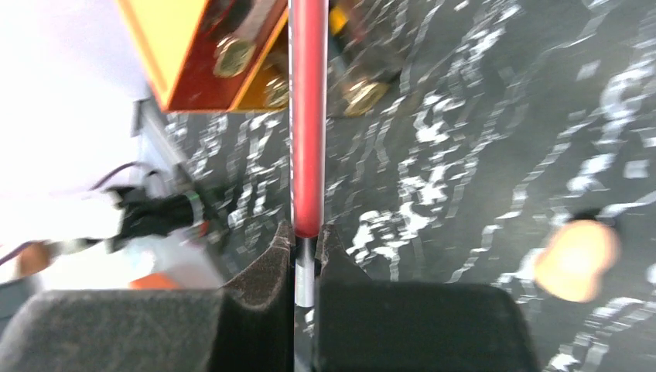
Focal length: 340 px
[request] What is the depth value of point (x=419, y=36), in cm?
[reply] 28.8 cm
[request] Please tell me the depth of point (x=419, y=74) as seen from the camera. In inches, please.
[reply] 11.6 in
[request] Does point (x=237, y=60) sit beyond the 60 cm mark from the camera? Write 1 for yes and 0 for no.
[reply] 0
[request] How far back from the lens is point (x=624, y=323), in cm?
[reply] 22.6 cm
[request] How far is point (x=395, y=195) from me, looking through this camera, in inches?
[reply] 13.1 in
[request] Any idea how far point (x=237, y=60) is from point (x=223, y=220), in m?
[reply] 0.335 m
